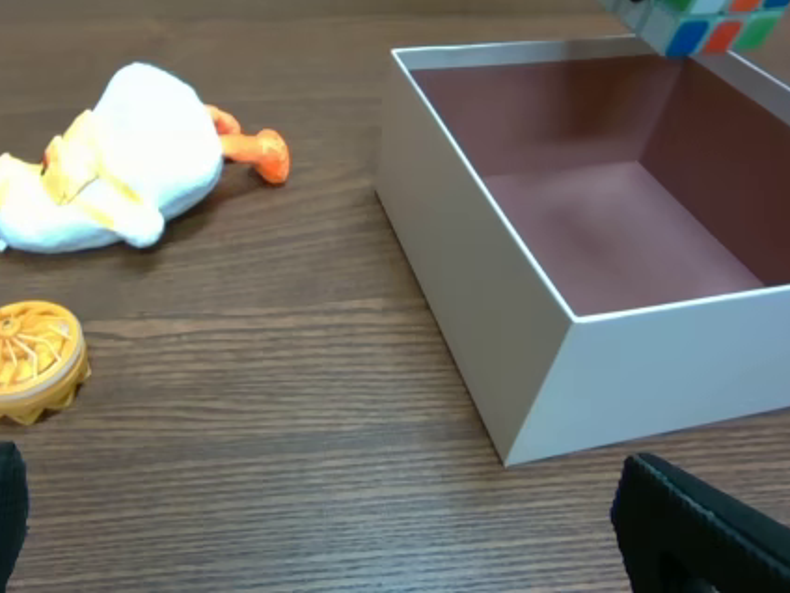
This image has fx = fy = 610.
forward distance from fingertips along the gripper's axis to the duck at x=107, y=165 (cm):
21.9
the duck at x=107, y=165 L/R of the fingertips:
left
